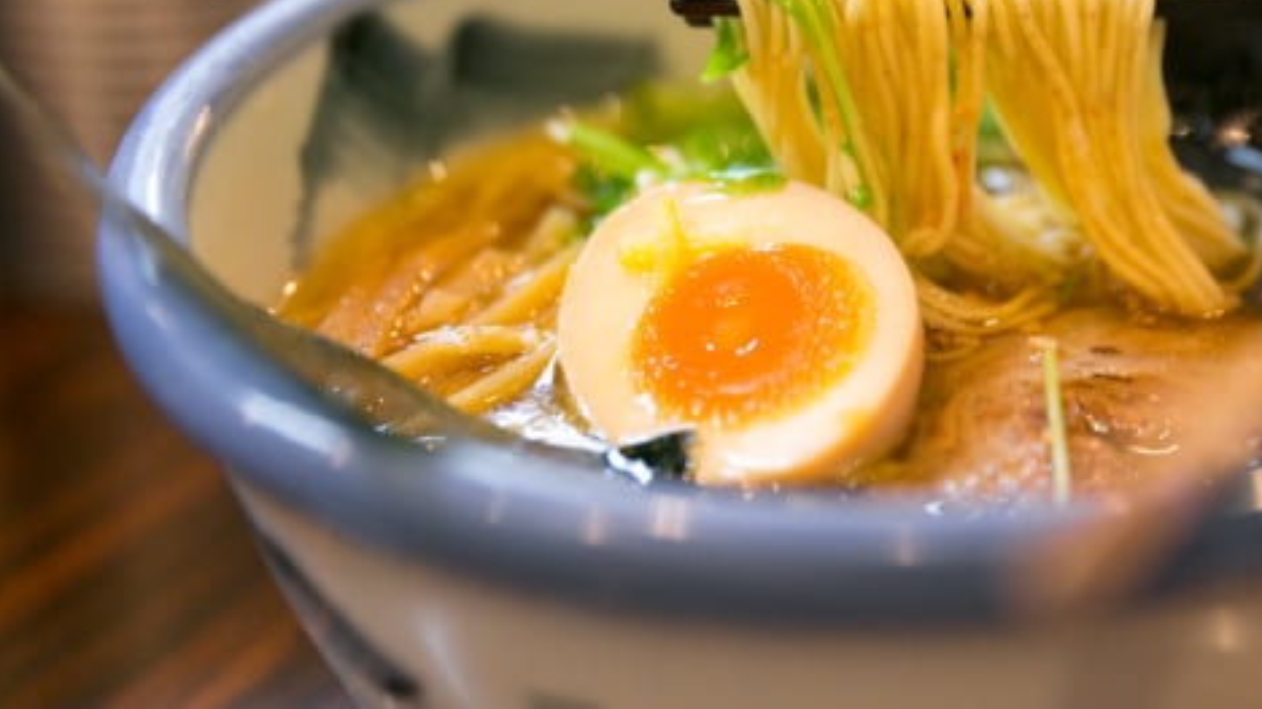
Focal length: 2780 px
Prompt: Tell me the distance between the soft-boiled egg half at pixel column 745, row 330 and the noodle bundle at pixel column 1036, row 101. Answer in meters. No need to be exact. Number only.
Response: 0.06

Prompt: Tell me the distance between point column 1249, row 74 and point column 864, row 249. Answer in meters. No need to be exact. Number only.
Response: 0.08

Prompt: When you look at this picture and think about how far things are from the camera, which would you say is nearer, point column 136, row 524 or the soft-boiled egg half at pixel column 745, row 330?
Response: soft-boiled egg half at pixel column 745, row 330

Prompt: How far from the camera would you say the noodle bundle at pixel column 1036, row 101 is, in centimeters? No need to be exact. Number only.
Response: 39

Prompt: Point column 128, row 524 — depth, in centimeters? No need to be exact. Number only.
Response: 43

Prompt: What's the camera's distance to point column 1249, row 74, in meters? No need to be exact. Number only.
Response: 0.41

